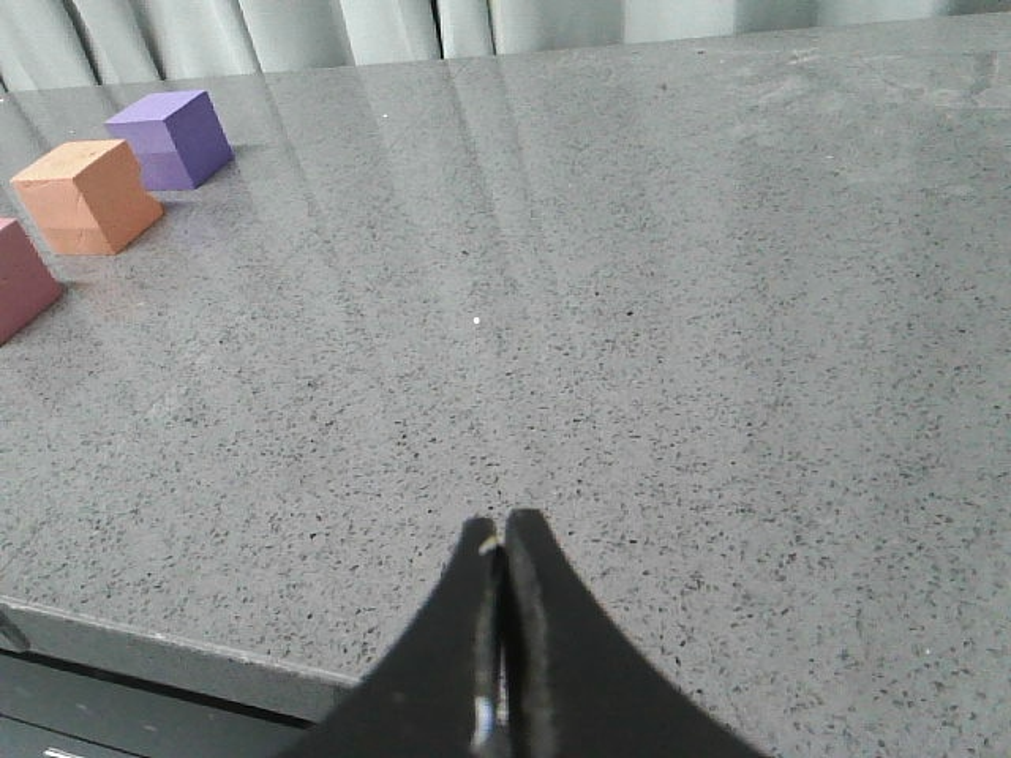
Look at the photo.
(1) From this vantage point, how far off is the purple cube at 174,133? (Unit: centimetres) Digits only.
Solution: 61.4
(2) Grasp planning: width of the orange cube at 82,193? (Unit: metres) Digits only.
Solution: 0.084
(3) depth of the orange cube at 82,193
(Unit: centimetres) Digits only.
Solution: 53.9
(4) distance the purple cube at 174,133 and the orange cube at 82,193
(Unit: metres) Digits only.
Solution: 0.103
